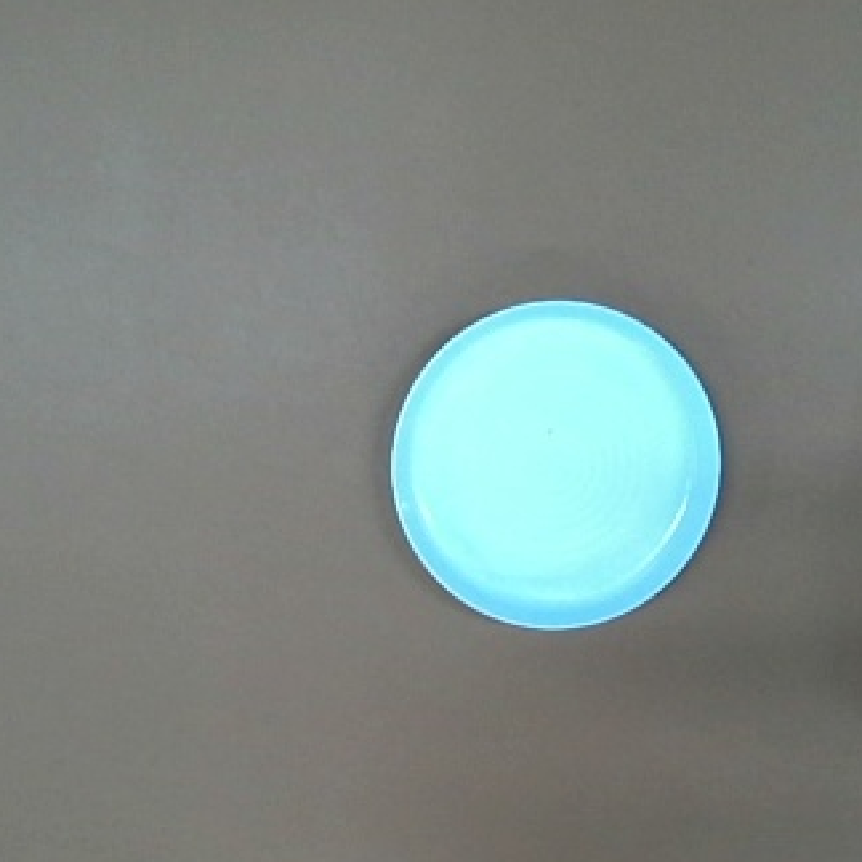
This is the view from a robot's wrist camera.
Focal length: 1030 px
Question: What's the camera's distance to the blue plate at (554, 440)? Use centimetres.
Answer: 59.2

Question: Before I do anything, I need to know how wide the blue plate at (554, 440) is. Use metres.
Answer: 0.184

